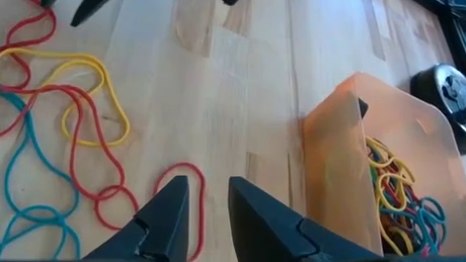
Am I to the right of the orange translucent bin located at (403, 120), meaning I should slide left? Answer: nope
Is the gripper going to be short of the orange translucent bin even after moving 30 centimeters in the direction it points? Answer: nope
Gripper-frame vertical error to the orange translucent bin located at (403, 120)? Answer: 4.2 centimeters down
